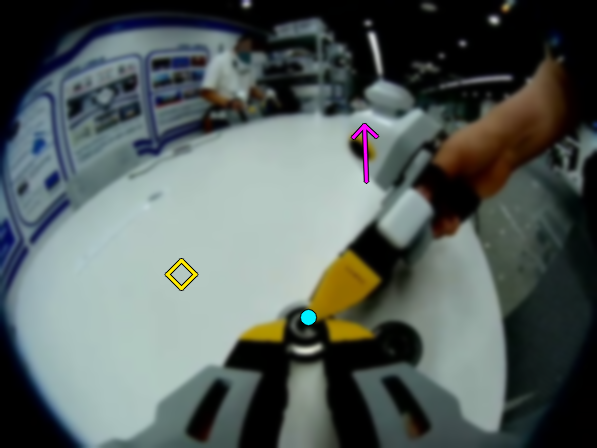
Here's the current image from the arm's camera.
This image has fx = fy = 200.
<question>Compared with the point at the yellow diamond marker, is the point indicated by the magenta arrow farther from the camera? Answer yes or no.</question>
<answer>no</answer>
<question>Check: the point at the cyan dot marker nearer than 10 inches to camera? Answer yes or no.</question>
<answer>yes</answer>
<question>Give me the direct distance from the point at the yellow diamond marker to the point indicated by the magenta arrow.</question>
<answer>That's roughly 9.0 inches.</answer>
